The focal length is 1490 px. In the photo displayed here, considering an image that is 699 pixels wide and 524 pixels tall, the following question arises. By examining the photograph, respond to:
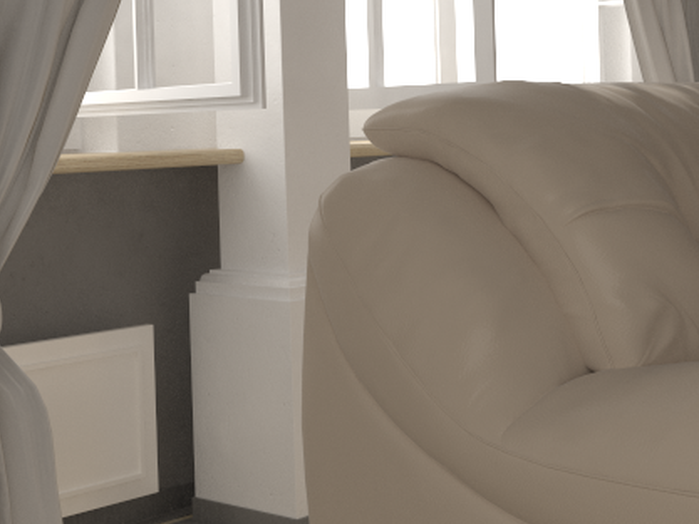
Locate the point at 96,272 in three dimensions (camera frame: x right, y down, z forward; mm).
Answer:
(-533, 20, 3135)

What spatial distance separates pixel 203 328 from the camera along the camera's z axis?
10.4ft

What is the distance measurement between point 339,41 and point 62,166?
2.30 feet

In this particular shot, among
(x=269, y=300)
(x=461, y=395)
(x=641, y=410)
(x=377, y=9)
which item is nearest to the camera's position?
(x=641, y=410)

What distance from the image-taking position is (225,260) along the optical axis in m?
3.17

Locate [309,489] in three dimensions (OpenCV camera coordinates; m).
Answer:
(-0.05, 0.30, 1.99)

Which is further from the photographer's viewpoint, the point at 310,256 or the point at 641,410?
the point at 310,256

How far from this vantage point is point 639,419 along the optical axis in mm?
1646

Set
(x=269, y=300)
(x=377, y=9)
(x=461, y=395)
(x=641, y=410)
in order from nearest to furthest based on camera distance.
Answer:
1. (x=641, y=410)
2. (x=461, y=395)
3. (x=269, y=300)
4. (x=377, y=9)

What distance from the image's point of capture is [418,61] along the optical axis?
4187mm

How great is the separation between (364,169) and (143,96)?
3.28 ft

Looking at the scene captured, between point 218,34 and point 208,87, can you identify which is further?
point 218,34

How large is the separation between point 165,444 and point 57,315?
42 cm

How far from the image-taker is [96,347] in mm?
3005

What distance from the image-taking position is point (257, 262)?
310cm

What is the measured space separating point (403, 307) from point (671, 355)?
1.09ft

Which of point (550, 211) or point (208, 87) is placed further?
point (208, 87)

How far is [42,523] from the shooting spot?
215cm

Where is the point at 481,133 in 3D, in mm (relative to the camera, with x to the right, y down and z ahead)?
(171, -168, 1923)

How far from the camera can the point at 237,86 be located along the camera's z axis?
2.67 m

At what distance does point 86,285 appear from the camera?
3.12m

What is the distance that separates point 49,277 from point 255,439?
537 millimetres

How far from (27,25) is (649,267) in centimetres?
95
